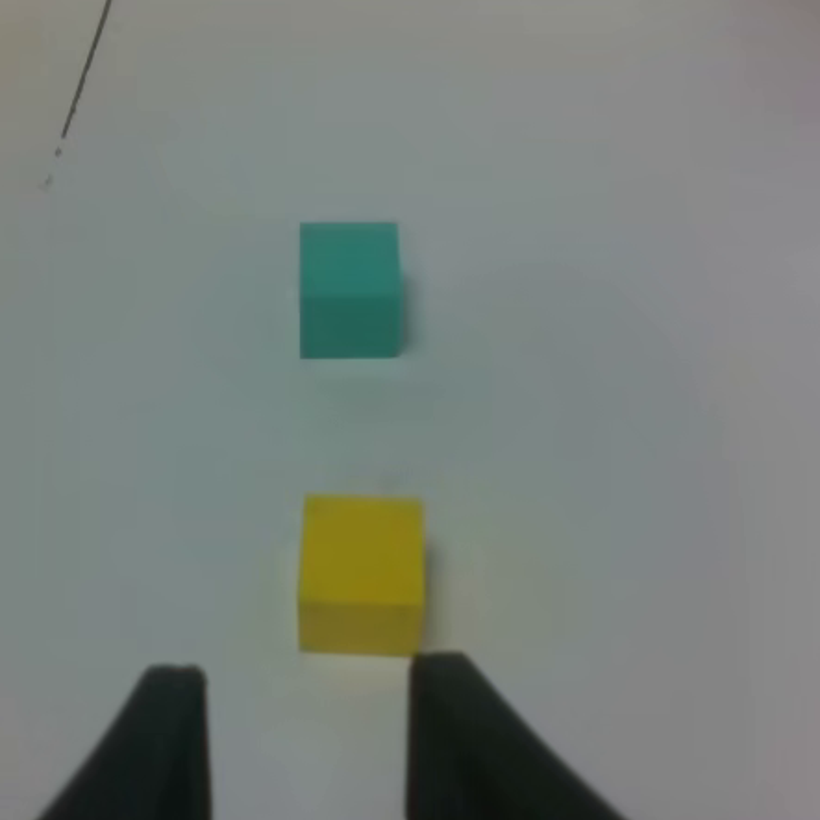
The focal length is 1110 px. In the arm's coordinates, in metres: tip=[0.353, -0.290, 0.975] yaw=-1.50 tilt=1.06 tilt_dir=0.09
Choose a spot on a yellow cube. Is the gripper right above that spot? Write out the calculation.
Yellow cube: at (361, 572)
Going straight down, the gripper lands: below the picture
Error right in the picture ≈ 0.025 m
Error up in the picture ≈ 0.130 m
Picture right, in the arm's axes = (cos(yaw), sin(yaw)) = (cos(-1.50), sin(-1.50)) = (0.071, -0.997)
Picture up, in the arm's axes = (-sin(yaw), cos(yaw)) = (0.997, 0.071)
Move = error right × picture right + error up × picture up = 0.025 × (0.071, -0.997) + 0.130 × (0.997, 0.071) = (0.131, -0.016) m
New position = tip + move = (0.353, -0.290) + (0.131, -0.016) = (0.484, -0.306) m
Distance to move = √(0.131² + (-0.016)²) = 0.132 m
Lined up (within 0.02 m)? 0.132 ≥ 0.02, so no
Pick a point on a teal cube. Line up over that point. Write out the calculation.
Teal cube: at (348, 289)
Going straight down, the gripper lands: below the picture
Error right in the picture ≈ 0.028 m
Error up in the picture ≈ 0.248 m
Picture right, in the arm's axes = (cos(yaw), sin(yaw)) = (cos(-1.50), sin(-1.50)) = (0.071, -0.997)
Picture up, in the arm's axes = (-sin(yaw), cos(yaw)) = (0.997, 0.071)
Move = error right × picture right + error up × picture up = 0.028 × (0.071, -0.997) + 0.248 × (0.997, 0.071) = (0.249, -0.010) m
New position = tip + move = (0.353, -0.290) + (0.249, -0.010) = (0.602, -0.300) m
Distance to move = √(0.249² + (-0.010)²) = 0.249 m
Lined up before moving (within 0.02 m)? 0.249 ≥ 0.02, so no
